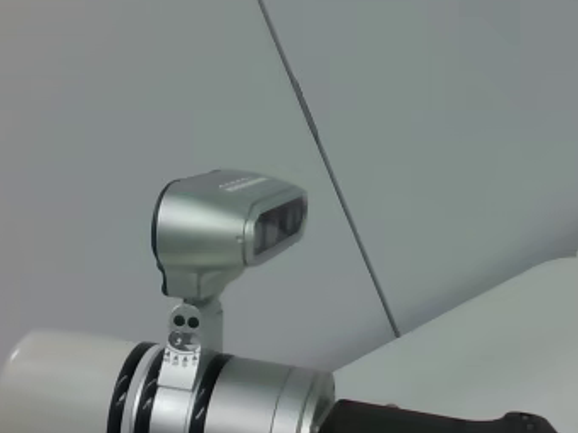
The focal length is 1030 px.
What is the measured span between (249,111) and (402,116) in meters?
0.127

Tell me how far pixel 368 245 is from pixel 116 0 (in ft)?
0.900

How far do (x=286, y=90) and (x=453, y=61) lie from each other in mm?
142

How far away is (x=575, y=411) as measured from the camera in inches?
23.92

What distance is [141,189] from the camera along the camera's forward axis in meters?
0.773

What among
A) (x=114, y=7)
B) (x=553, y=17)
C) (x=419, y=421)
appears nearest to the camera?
(x=419, y=421)

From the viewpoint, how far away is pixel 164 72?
0.762 m

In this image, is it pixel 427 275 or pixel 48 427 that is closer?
pixel 48 427

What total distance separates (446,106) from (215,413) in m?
0.480

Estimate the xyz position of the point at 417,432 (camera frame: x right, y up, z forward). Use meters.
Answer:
(0.050, -0.085, 0.405)

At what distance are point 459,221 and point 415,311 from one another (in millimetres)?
83

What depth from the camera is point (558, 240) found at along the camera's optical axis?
0.878 metres

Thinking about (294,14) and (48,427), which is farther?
(294,14)

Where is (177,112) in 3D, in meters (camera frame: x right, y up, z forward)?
(-0.083, 0.078, 0.771)

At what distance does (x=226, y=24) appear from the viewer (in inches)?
30.30

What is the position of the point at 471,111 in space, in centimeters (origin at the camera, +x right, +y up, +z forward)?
(15.0, 8.6, 83.8)

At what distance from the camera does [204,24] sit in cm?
76.5

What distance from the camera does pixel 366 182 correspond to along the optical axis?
0.823 metres

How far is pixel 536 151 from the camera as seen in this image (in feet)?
2.824

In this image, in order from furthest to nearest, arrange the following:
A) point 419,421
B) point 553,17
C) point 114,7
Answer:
point 553,17 > point 114,7 > point 419,421

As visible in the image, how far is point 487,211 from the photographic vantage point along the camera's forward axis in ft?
2.810

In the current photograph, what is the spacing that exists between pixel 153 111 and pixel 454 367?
0.947 ft
